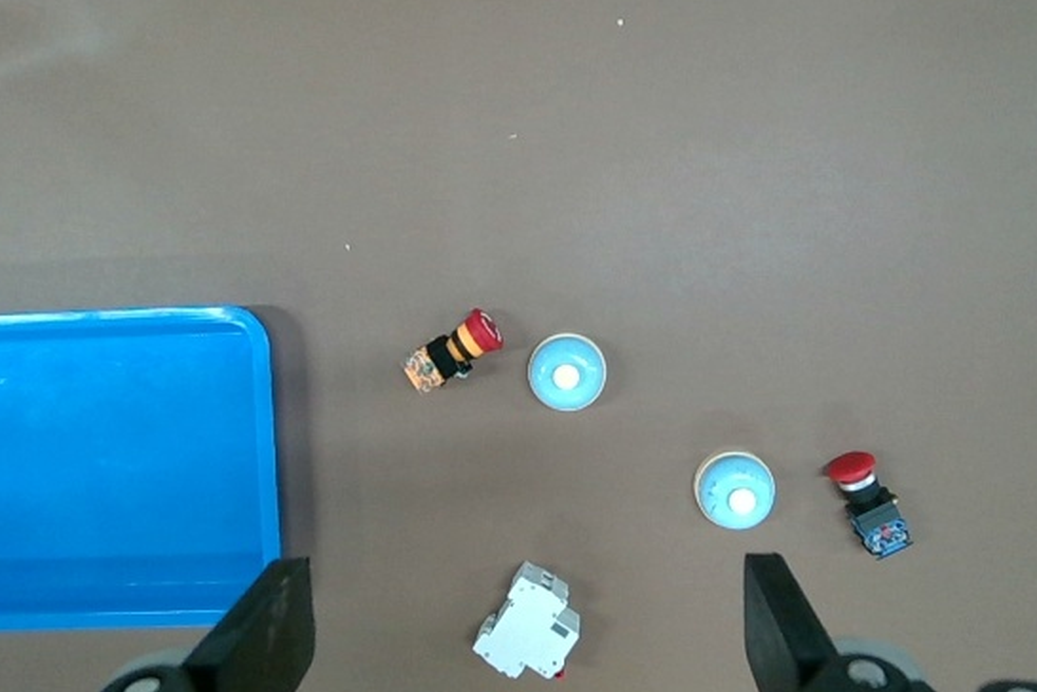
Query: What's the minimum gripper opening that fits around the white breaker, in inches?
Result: 2.6in
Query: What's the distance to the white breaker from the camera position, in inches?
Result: 23.0in
